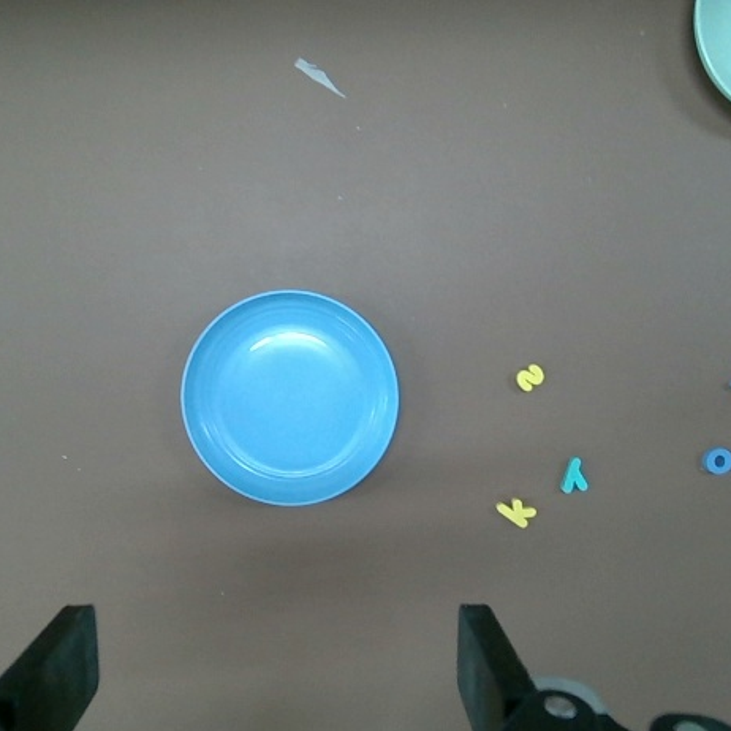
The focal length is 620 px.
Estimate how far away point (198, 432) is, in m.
0.567
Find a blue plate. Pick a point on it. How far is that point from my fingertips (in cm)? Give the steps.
Where the fingertips would meet: pixel (279, 618), depth ≈ 16.4 cm
Blue plate: pixel (290, 397), depth ≈ 57.6 cm
Forward = object depth - fingertip depth = 57.6 - 16.4 = 41.2 cm
Right of the fingertips ≈ -1.6 cm
Down from the fingertips ≈ -5.2 cm
Total distance = √(forward² + right² + down²) = √(41.2² + (-1.6)² + (-5.2)²) = 41.6 cm
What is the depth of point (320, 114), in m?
0.562
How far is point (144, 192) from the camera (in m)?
0.570
